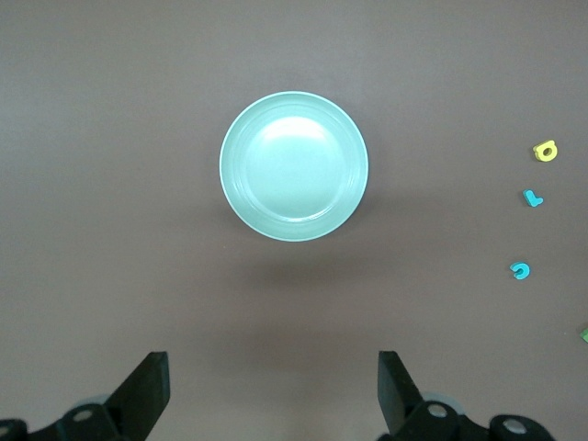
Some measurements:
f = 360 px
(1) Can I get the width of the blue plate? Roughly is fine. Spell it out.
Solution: one hundred ninety-six millimetres
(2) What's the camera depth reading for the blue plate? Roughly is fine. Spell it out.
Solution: four hundred eighty-six millimetres
